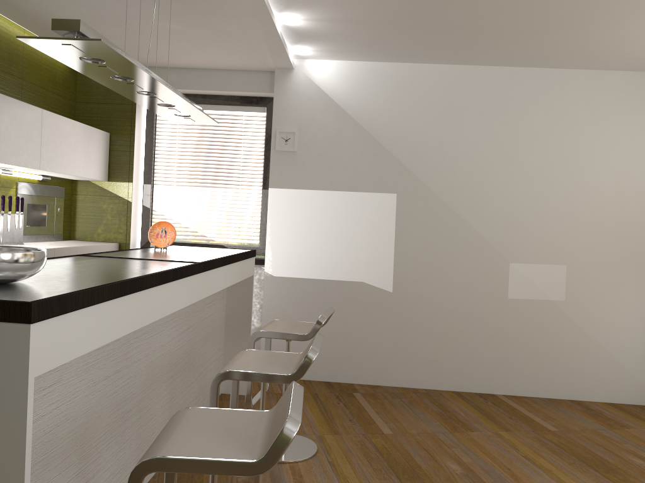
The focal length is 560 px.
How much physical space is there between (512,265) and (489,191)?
65 cm

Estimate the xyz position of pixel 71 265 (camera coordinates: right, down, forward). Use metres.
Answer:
(-1.06, 0.10, 2.36)

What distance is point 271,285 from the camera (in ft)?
15.9

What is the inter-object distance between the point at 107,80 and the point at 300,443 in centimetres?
232

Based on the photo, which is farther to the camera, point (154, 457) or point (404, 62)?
point (404, 62)

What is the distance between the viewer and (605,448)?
3.65 meters

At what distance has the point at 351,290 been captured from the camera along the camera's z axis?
188 inches

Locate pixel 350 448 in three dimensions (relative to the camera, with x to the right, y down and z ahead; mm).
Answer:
(171, 1268, 3413)

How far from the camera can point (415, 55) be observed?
4484mm

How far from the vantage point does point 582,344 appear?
4667mm

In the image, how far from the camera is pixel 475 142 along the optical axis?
4680 millimetres

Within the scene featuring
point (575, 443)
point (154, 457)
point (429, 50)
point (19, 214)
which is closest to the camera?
point (154, 457)

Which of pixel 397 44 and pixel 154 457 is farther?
pixel 397 44

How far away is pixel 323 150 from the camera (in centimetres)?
477

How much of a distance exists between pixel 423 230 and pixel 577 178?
1335 mm

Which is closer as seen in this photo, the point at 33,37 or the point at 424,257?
the point at 33,37

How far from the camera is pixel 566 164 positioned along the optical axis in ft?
15.2

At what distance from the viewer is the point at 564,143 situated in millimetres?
4629

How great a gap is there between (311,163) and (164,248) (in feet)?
5.33

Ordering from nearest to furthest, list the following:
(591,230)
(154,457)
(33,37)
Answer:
(154,457), (33,37), (591,230)

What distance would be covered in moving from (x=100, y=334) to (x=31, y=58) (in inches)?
136

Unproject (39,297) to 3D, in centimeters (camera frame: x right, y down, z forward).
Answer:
(-76, 15, 150)

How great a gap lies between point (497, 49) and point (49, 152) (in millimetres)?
3407
